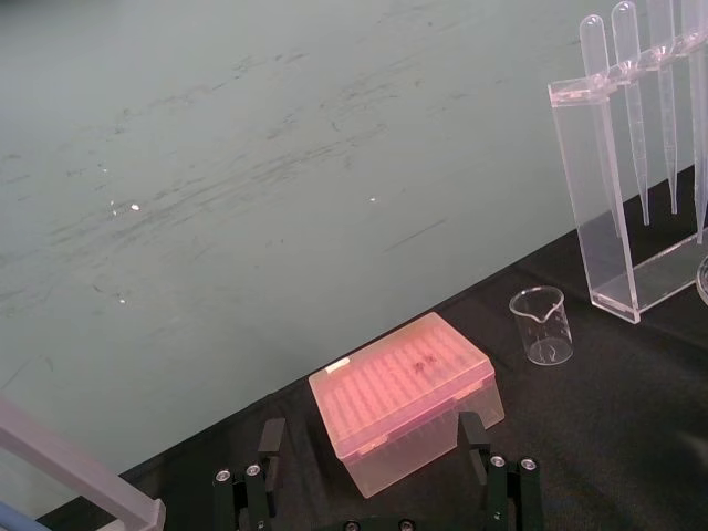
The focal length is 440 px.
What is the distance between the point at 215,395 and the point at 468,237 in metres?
0.494

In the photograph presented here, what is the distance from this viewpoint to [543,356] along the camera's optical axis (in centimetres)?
34.2

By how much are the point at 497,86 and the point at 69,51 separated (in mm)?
587

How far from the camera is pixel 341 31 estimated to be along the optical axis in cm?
59.6

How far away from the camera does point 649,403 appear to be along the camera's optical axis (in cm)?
27.3

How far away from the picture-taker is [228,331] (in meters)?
0.678

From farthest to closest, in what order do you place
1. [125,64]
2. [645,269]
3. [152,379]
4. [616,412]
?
[152,379] > [125,64] > [645,269] > [616,412]

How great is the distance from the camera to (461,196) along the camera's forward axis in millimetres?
726

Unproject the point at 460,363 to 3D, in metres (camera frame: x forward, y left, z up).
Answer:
(0.301, -0.071, -0.067)

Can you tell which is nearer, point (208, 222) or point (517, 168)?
point (208, 222)

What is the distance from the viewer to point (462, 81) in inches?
26.26

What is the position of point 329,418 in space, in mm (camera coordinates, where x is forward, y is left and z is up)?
(312, 20, -109)

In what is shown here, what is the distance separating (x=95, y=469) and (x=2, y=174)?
1.321 ft

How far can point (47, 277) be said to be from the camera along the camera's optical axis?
0.579 meters

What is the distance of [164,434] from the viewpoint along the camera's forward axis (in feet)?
2.295

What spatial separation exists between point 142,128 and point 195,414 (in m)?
0.441

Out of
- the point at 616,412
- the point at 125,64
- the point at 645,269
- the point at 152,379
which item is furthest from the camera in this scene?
the point at 152,379

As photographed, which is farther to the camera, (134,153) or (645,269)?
(134,153)

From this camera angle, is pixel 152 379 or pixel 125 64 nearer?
pixel 125 64

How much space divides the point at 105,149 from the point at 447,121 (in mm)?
483

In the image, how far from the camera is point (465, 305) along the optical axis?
1.538 ft

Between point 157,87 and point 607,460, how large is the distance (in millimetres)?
603

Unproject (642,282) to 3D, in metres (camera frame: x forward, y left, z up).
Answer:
(0.338, -0.221, -0.013)
